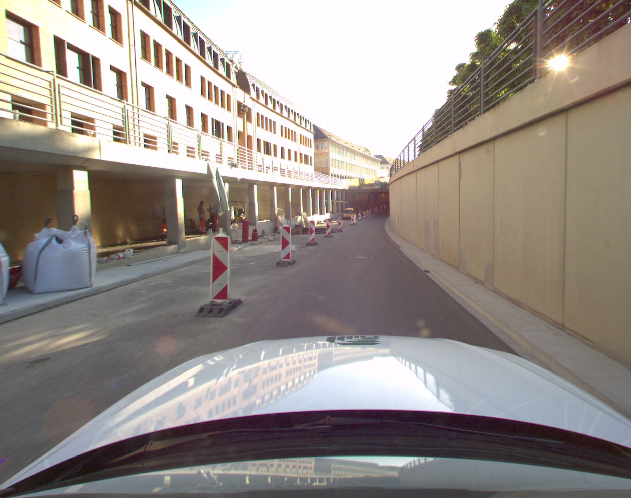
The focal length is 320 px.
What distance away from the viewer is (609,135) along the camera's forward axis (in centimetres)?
276

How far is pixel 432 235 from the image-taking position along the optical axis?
1040cm

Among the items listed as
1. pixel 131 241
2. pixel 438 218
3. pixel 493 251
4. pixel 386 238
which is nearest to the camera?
pixel 493 251

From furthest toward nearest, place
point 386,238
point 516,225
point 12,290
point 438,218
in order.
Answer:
point 386,238 → point 438,218 → point 12,290 → point 516,225

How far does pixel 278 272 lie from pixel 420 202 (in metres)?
6.71

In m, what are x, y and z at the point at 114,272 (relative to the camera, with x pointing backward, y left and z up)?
(-8.69, 4.88, -0.50)

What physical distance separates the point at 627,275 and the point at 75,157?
9.70 m

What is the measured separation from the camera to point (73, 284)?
7.00m

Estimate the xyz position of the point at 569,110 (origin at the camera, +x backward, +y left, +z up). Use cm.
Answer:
(-329, -292, 156)

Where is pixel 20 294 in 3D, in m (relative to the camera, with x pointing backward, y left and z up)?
(-6.60, 5.25, -0.76)

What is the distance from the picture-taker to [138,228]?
16.4 metres

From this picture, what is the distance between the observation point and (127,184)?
15.6m

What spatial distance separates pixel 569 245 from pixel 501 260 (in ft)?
5.90

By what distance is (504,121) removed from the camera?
4.68m

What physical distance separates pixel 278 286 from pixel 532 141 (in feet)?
17.4

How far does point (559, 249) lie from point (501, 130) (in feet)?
7.26

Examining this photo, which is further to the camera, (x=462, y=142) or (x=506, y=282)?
(x=462, y=142)

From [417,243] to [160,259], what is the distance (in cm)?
954

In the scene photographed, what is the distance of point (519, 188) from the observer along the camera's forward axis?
453 cm

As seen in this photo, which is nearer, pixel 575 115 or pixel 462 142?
pixel 575 115

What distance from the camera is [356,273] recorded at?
831cm

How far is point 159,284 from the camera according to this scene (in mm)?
7588

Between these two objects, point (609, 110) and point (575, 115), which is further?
point (575, 115)
